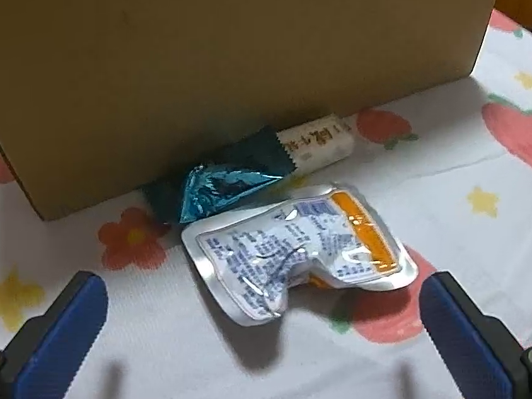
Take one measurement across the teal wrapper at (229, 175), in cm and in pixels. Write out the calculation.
Real span: about 6.6 cm
Endpoints: (153, 214), (284, 148)
Span in the image = sqrt((284 - 153)^2 + (214 - 148)^2) = 147 px
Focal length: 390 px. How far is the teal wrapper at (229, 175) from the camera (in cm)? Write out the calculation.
Distance from the camera = focal length * real span / span in the image = 390 * 6.6 / 147 = 17.5 cm
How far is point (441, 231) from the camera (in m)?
0.167
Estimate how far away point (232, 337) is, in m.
0.132
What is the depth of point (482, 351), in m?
0.070
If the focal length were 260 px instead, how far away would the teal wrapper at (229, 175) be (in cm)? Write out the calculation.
Distance from the camera = focal length * real span / span in the image = 260 * 6.6 / 147 = 11.7 cm
